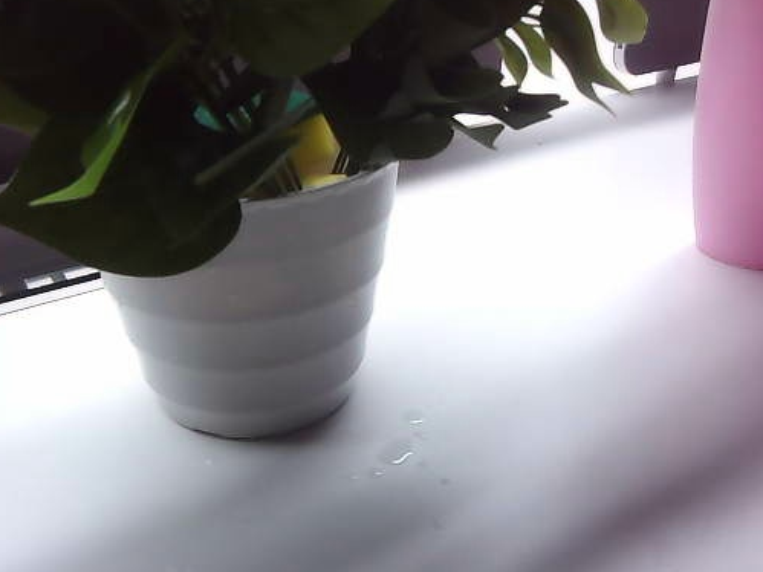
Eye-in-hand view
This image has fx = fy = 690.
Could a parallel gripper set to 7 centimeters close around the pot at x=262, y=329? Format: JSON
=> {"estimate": false}
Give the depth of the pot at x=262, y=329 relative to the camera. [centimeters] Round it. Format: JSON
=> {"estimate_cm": 30}
